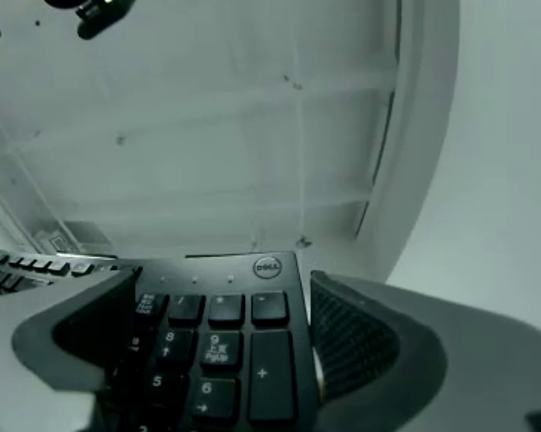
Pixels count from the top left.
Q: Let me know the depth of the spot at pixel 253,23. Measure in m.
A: 1.437 metres
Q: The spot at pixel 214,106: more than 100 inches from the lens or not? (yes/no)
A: no
